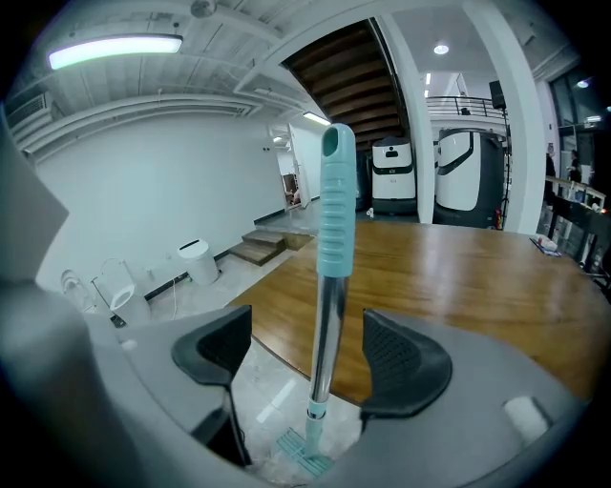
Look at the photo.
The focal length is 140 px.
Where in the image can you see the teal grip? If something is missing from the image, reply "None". [336, 205]
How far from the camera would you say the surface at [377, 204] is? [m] Estimated at 1.93 m.
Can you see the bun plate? Nope.
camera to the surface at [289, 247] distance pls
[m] Maybe 2.14 m.
